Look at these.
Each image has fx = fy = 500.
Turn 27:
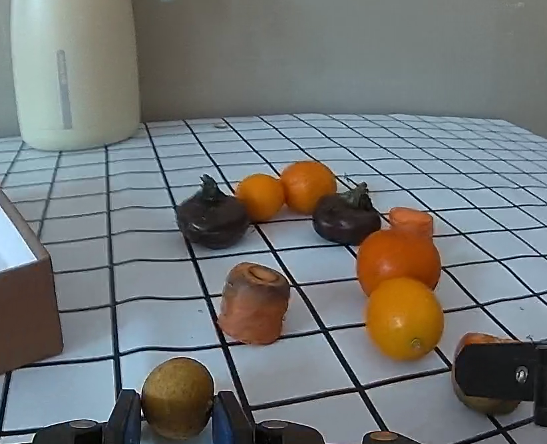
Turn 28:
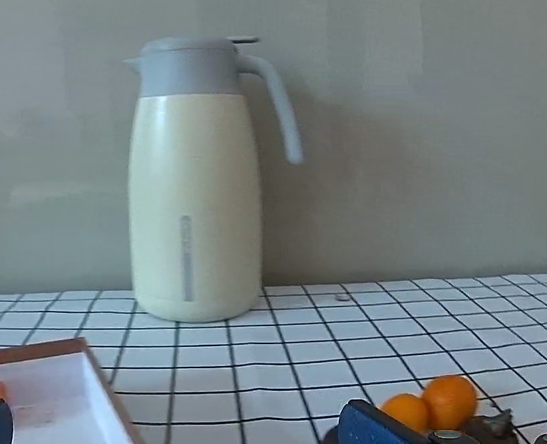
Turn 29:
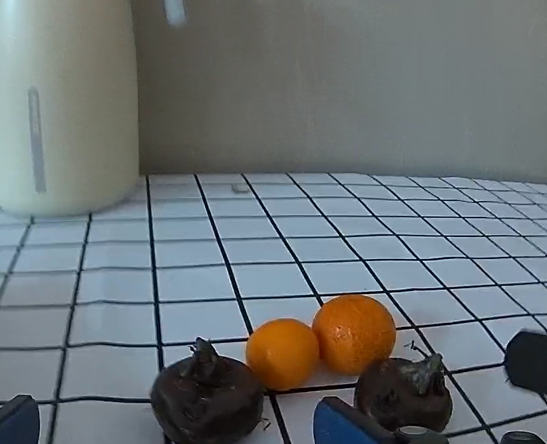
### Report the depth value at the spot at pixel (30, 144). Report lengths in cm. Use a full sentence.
In this image, the depth of the spot at pixel (30, 144) is roughly 33.4 cm.

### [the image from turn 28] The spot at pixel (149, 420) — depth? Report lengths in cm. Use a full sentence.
The range from the camera to the spot at pixel (149, 420) is 30.2 cm.

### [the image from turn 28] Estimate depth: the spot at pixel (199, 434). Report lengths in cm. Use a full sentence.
The depth of the spot at pixel (199, 434) is 29.1 cm.

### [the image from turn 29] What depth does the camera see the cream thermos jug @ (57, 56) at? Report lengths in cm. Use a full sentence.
The depth of the cream thermos jug @ (57, 56) is 32.2 cm.

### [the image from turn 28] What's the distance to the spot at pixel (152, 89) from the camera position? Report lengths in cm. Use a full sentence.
The spot at pixel (152, 89) lies at roughly 44.7 cm from the camera.

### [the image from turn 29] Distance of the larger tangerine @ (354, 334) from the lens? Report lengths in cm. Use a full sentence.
Measured from the camera, the larger tangerine @ (354, 334) is 21.6 cm away.

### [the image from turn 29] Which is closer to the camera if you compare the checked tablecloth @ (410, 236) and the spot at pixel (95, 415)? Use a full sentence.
Weighing the checked tablecloth @ (410, 236) against the spot at pixel (95, 415) for camera distance, the nearer is the spot at pixel (95, 415).

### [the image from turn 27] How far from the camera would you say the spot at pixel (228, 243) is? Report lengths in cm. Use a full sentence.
The distance from the camera to the spot at pixel (228, 243) is 29.4 cm.

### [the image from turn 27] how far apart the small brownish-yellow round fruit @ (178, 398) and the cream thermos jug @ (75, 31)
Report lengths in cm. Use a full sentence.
Between the small brownish-yellow round fruit @ (178, 398) and the cream thermos jug @ (75, 31), the distance is 40.9 cm.

